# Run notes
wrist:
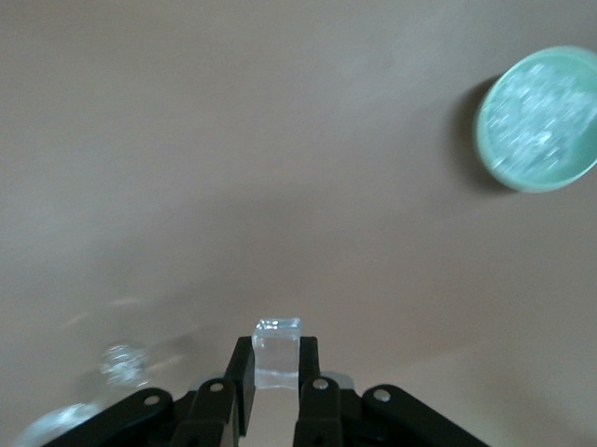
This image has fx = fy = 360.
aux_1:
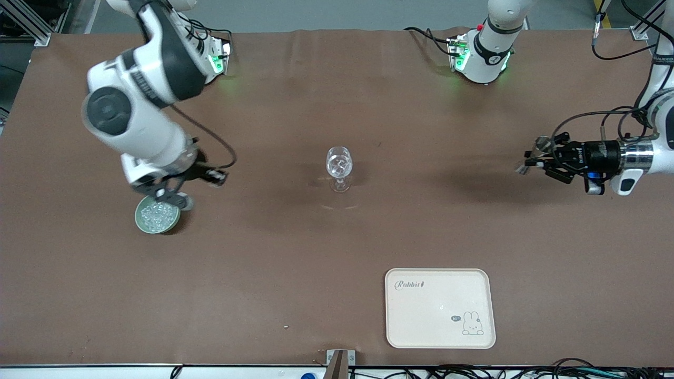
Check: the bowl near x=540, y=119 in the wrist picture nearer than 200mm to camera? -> no
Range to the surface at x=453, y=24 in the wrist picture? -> Somewhere near 389mm.
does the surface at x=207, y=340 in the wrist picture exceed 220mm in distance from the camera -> yes
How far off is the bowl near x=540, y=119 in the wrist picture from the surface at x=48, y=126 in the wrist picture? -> They're about 552mm apart.
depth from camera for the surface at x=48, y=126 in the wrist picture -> Roughly 423mm from the viewpoint.
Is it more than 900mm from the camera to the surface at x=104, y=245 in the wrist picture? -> no
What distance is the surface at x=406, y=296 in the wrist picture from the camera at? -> Roughly 459mm from the viewpoint.
